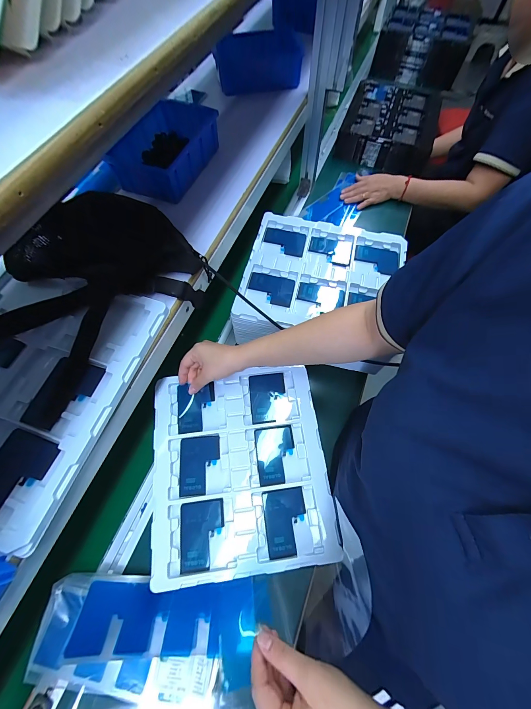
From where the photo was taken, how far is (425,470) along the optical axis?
0.201 meters

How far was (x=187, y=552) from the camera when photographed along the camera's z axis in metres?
0.427

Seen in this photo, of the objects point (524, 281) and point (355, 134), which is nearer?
point (524, 281)

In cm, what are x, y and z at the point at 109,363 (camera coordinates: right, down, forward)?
(-20.3, 1.2, 37.3)

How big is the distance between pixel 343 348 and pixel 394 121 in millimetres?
882

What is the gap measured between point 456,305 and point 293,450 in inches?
14.22

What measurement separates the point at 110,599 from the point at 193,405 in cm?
30.6

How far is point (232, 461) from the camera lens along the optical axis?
47.6 centimetres

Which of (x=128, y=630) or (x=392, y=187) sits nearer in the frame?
(x=128, y=630)

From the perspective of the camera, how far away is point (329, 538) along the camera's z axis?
17.11 inches

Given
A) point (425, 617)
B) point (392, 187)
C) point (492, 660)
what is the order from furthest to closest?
point (392, 187), point (425, 617), point (492, 660)

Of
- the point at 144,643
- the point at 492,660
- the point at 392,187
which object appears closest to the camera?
the point at 492,660

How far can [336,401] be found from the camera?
67.0cm

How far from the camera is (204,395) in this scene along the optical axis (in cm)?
51.9

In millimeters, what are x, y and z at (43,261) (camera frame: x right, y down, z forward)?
(-336, -140, 433)

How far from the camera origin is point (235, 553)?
1.389 feet

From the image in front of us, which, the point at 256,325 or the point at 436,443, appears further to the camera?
the point at 256,325

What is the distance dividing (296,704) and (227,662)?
19.3 cm

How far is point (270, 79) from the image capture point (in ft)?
2.142

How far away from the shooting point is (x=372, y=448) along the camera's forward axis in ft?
0.824

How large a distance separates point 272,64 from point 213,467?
0.858m

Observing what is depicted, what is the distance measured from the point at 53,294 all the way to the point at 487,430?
21.34 inches

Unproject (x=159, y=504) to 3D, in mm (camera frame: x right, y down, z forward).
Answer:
(-164, 232, 446)
